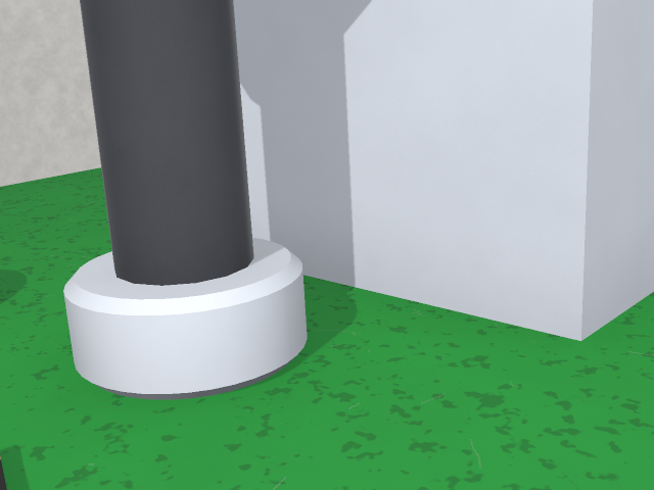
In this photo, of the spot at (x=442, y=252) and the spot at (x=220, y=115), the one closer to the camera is the spot at (x=220, y=115).
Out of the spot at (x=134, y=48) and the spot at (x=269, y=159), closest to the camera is the spot at (x=134, y=48).
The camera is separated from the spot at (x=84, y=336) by 267 millimetres.
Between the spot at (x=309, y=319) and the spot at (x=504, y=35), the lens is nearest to the spot at (x=504, y=35).
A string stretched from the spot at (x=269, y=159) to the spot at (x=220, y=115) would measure 122 millimetres.
